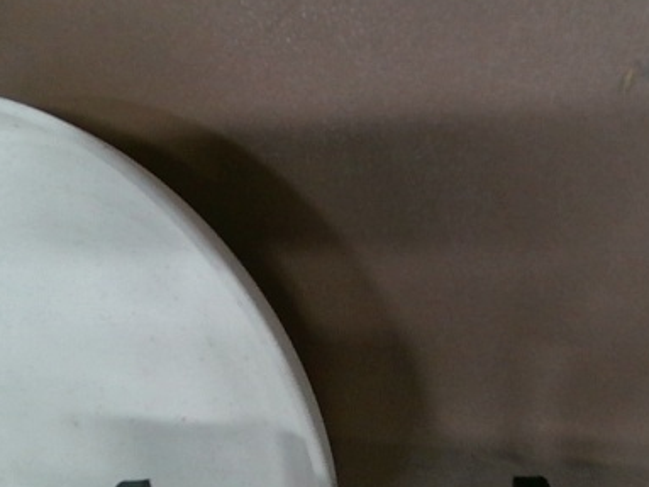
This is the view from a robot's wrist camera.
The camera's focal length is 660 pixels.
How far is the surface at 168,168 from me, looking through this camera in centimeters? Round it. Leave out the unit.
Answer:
17
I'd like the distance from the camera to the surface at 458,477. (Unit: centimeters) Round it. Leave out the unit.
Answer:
16
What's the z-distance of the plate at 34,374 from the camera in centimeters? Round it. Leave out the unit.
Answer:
21
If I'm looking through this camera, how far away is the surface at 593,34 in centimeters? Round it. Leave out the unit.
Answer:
12
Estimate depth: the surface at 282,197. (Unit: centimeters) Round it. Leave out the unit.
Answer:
16
